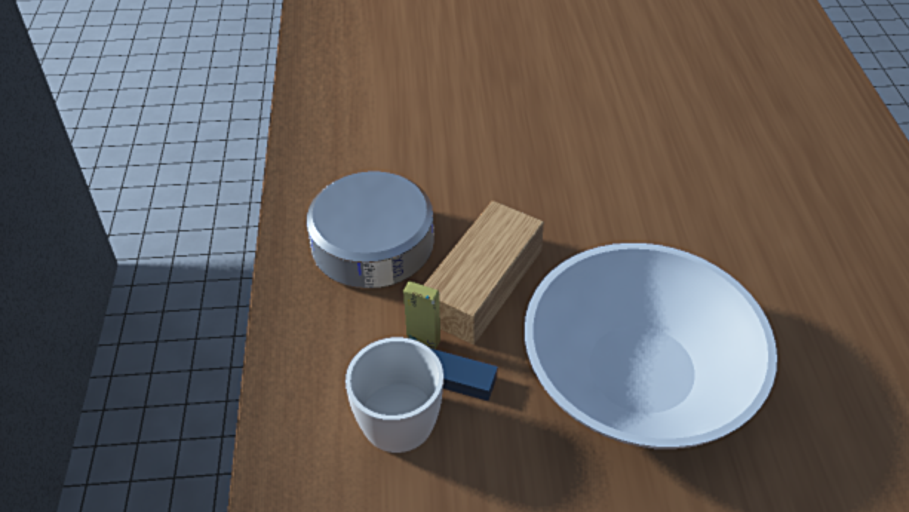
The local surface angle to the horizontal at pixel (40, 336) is 90°.
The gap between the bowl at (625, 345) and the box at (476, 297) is 2.7 cm.
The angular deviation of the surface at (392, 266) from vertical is 0°.
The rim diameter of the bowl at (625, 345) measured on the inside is 13.7 cm.
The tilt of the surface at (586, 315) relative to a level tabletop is 34°.
